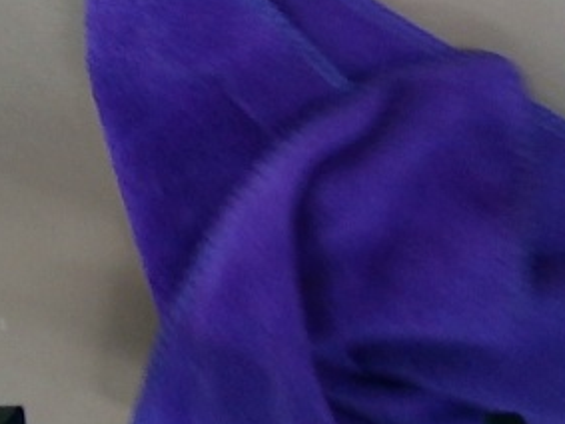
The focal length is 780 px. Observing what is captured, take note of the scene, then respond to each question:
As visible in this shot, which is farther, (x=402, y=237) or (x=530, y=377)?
(x=530, y=377)

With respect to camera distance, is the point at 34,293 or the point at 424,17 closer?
the point at 424,17

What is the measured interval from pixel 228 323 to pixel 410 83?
0.267ft

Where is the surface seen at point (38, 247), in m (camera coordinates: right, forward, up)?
(-0.076, 0.246, -0.011)

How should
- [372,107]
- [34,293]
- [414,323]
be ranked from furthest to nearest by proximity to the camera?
[34,293] → [414,323] → [372,107]

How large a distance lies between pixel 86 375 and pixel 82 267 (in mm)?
40

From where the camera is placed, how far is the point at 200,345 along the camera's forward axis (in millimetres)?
218

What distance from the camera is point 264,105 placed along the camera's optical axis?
0.214 metres

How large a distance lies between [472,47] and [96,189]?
0.391ft

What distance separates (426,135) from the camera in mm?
209

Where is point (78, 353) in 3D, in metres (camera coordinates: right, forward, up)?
(-0.066, 0.261, -0.046)

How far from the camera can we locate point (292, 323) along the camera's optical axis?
0.204 m

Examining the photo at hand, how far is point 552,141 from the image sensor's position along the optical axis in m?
0.222

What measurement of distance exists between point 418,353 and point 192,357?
69 millimetres

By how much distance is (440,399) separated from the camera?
246 mm

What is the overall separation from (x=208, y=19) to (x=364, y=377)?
120 mm

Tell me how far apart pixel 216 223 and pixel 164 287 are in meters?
0.026

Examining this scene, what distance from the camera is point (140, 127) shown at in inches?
8.59

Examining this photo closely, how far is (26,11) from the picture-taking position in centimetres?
21.7

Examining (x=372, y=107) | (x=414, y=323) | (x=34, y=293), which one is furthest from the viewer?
(x=34, y=293)

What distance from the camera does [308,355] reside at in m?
0.206

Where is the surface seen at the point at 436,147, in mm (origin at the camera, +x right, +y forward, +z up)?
(42, 211, 18)
